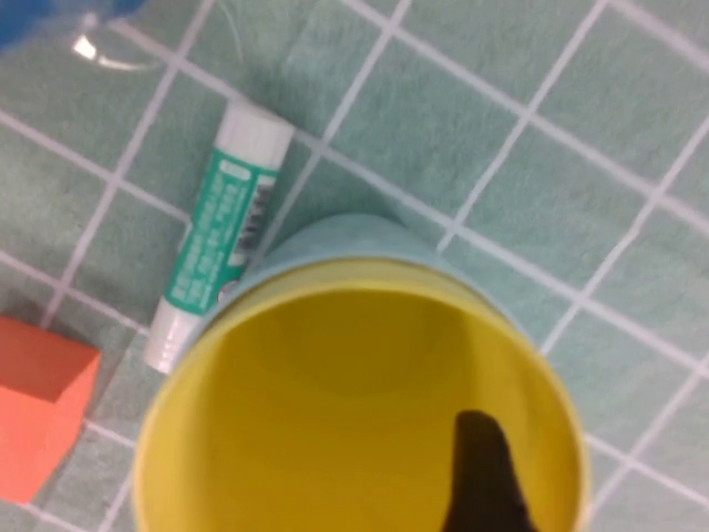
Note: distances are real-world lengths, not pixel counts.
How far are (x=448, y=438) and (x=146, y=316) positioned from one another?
0.369 ft

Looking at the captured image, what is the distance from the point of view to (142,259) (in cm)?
22.7

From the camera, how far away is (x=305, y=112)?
213 mm

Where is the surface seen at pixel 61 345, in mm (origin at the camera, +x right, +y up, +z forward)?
(-96, -24, 228)

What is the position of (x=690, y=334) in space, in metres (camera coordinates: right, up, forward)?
(0.122, -0.021, 0.239)

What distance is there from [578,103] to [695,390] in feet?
0.376

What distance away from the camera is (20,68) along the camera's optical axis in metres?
0.208

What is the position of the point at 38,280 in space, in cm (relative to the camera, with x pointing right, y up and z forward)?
(-10.4, -0.2, 22.9)

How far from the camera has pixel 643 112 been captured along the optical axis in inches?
8.51

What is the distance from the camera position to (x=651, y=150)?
0.721ft

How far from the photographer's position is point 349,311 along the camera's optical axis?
22.4cm

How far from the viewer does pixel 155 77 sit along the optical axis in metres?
0.209

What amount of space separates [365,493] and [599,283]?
0.372 ft

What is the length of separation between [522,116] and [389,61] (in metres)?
0.046

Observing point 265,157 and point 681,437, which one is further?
point 681,437

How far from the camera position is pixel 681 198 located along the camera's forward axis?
0.225m

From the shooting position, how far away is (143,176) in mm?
218

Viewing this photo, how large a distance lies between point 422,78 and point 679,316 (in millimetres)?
123
